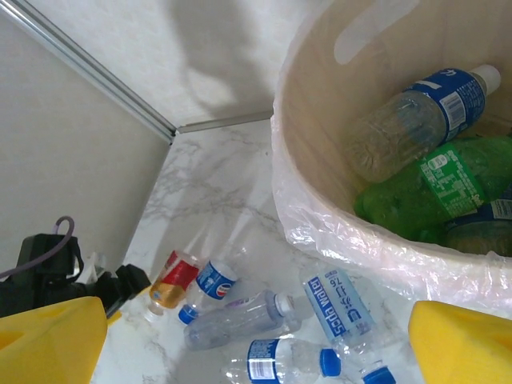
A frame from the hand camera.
1. Which direction, left or right, would you tug the bin at (x=358, y=51) to get it nearer the middle of the image?
left
2. Suppose the bin at (x=358, y=51) moved straight down the image without any sideways drift. Would it end up in the right half of the frame?
yes
3. To close the sideways distance to the green bottle at (x=466, y=174), should the arm shift right or left as seen by the wrist camera?
right
